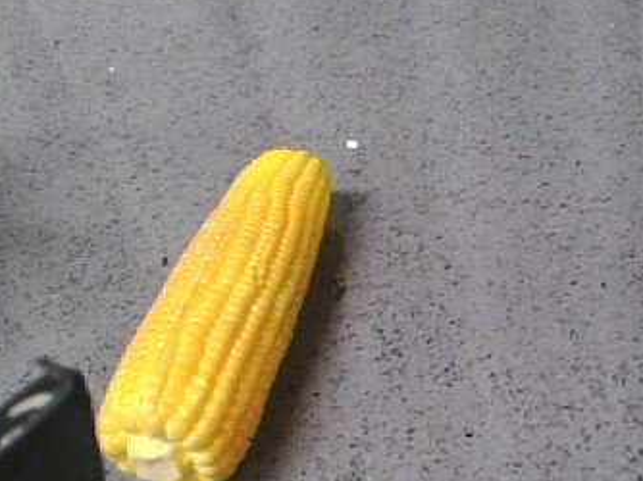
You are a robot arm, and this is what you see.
Please report the distance between the lens and the spot at pixel (x=122, y=314). Give it in meters. Number only.
0.409
Does the spot at pixel (x=79, y=37) sit beyond the 1 metre mark from the camera? (yes/no)
no
Less than 0.2 metres between the lens and the spot at pixel (x=497, y=320)? (yes/no)
no
Please report the distance between the lens and the spot at pixel (x=35, y=416). Give it in meters. Number only.
0.099
